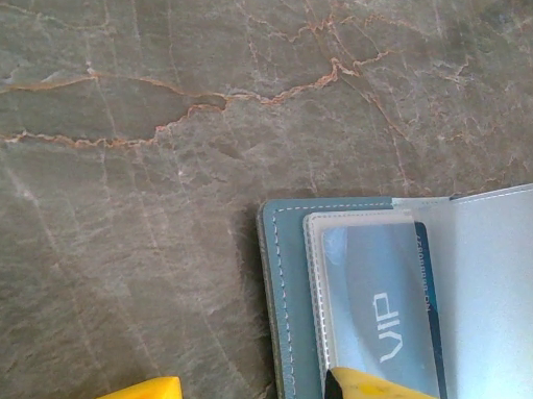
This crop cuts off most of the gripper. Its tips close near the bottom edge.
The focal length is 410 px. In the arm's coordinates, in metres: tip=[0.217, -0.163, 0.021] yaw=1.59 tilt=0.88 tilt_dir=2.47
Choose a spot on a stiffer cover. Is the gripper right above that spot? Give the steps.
Stiffer cover: pixel (285, 332)
Spot straight below the gripper: (225, 383)
Offset right in the image ≈ 0.014 m
Offset up in the image ≈ 0.013 m
Image right, in the arm's axes = (cos(yaw), sin(yaw)) = (cos(1.59), sin(1.59)) = (-0.019, 1.000)
Image up, in the arm's axes = (-sin(yaw), cos(yaw)) = (-1.000, -0.019)
Move = offset right × image right + offset up × image up = 0.014 × (-0.019, 1.000) + 0.013 × (-1.000, -0.019) = (-0.013, 0.014) m
Goal = tip + move = (0.217, -0.163) + (-0.013, 0.014) = (0.204, -0.149) m
Distance to move = √((-0.013)² + 0.014²) = 0.019 m
Lined up (within 0.02 m)? 0.019 < 0.02, so yes
